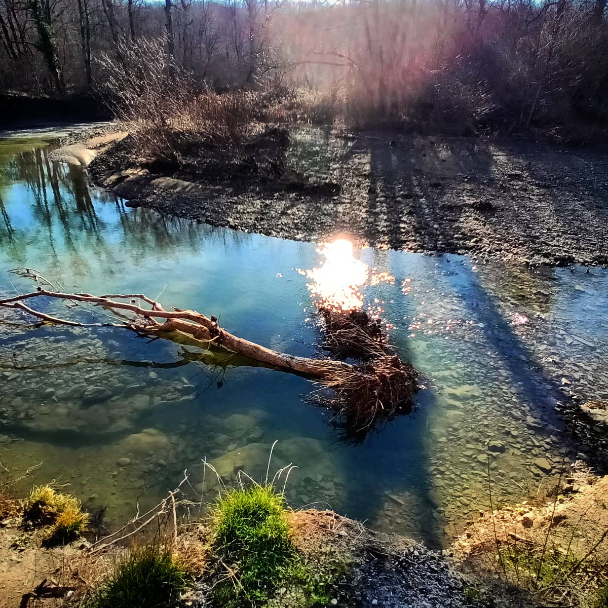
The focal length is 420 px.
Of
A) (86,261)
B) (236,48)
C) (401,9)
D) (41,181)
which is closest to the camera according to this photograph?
(86,261)

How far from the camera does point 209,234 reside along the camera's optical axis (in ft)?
26.9

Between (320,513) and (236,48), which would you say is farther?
(236,48)

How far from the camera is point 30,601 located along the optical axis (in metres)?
2.23

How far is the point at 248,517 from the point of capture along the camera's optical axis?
105 inches

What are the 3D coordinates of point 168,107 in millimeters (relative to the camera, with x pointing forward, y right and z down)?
(11400, -3613, -5278)

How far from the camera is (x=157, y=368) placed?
4.57 m

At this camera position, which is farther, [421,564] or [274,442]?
[274,442]

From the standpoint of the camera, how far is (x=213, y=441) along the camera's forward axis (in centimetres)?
362

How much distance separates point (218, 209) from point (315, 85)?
12.2 meters

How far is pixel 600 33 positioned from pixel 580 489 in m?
19.0

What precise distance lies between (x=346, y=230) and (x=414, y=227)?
1.25 meters

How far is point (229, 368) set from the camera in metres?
4.58

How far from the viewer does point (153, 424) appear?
3.81 metres

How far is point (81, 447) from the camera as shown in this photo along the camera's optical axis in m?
3.57

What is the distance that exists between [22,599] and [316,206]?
7778mm

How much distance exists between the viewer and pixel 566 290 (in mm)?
5675

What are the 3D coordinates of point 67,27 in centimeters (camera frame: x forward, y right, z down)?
(3049, -1692, -1981)

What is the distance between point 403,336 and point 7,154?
17178 mm

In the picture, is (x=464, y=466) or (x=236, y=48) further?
(x=236, y=48)

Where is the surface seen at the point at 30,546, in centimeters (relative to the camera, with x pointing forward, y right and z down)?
(269, -170, 150)

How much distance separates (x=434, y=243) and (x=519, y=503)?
192 inches

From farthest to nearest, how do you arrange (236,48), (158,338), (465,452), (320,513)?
(236,48) > (158,338) > (465,452) > (320,513)
